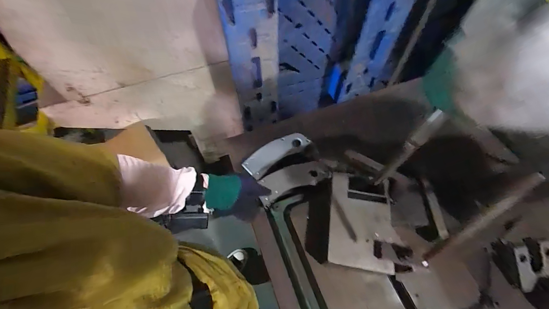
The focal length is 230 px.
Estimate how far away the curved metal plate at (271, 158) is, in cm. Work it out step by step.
Edges: (247, 171), (303, 135)
Real span ~ 17.5 cm
Span in the image = sqrt((303 - 247)**2 + (171 - 135)**2) = 67 px
Depth = focal length * real span / span in the image = 230 * 17.5 / 67 = 60.1 cm
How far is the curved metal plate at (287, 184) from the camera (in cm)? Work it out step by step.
Edges: (260, 200), (327, 169)
Real span ~ 18.0 cm
Span in the image = sqrt((327 - 260)**2 + (200 - 169)**2) = 74 px
Depth = focal length * real span / span in the image = 230 * 18.0 / 74 = 55.9 cm
